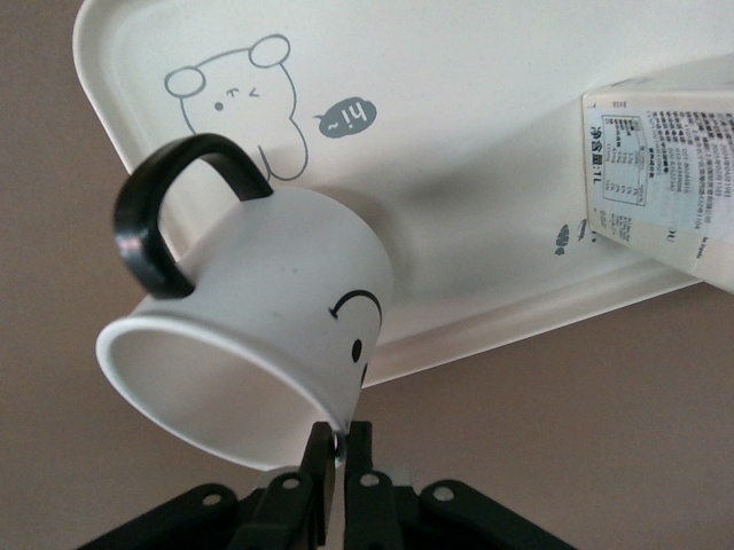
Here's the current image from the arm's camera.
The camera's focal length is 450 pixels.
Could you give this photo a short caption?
Gripper at a white mug's rim
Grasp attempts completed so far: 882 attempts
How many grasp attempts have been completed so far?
882 attempts
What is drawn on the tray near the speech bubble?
A simple cartoon animal outline
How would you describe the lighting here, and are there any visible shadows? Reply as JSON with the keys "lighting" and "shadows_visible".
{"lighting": "soft and somewhat dim", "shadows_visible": true}
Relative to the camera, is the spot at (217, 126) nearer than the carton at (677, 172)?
Nope
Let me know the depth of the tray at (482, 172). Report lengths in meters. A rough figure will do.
0.23
